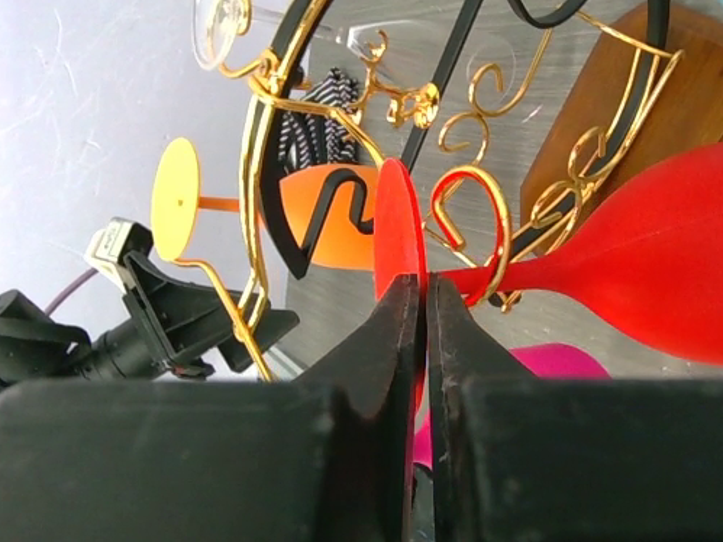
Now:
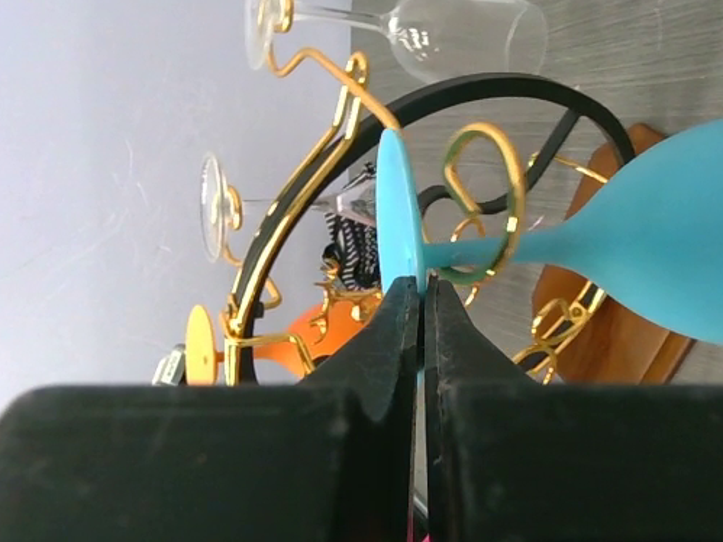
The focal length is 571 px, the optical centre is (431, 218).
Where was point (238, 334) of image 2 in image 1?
[274, 92]
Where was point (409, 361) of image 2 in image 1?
on the gripper
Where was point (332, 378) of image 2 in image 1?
on the gripper
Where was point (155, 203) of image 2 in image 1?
[86, 90]
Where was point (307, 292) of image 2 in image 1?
hidden
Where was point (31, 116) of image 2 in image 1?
out of view
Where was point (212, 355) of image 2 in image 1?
[193, 197]
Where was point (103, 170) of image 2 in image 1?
[26, 41]
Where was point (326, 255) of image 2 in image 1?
hidden
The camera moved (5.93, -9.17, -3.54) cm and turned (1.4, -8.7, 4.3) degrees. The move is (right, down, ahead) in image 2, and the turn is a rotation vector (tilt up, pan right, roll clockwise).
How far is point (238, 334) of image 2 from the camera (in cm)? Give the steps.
Same point in image 1: (274, 92)
Lens distortion: small
With the camera's turn undone = (274, 92) rotated by (-1.4, 8.7, -4.3) degrees = (357, 119)
Shift in y = 119 - 334 = -215 px
Pixels from centre = 119 - 218 = -99 px
Depth = (focal length * move down - pixels from centre * move ahead) / shift = (571 * (-9.17) - (-99) * (-3.54)) / (-215) = (-5236.07 - 350.46) / (-215) = -5586.53 / (-215) = 26.0 cm
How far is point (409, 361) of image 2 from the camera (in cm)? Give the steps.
Same point in image 1: it moves with the camera, so can't triangulate
Depth: about 9.0 cm
